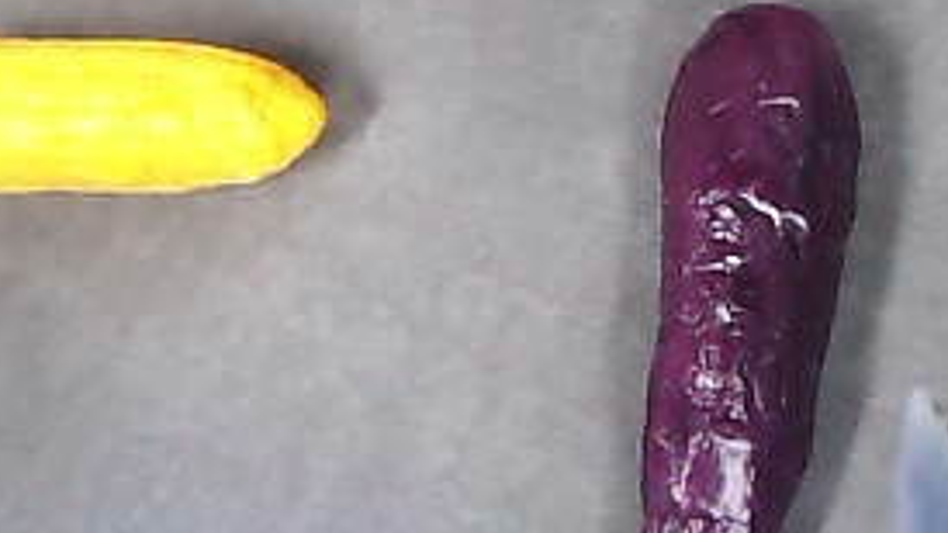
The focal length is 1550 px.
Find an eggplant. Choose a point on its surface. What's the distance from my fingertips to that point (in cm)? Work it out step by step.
Where the fingertips would meet: at (386, 445), depth ≈ 13.4 cm
Eggplant: at (762, 115), depth ≈ 33.6 cm
Forward = object depth - fingertip depth = 33.6 - 13.4 = 20.2 cm
Right of the fingertips ≈ 8.1 cm
Down from the fingertips ≈ -3.2 cm
Total distance = √(forward² + right² + down²) = √(20.2² + 8.1² + (-3.2)²) = 22.0 cm
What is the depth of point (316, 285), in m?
0.407
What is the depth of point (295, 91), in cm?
39.8
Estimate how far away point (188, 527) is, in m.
0.404
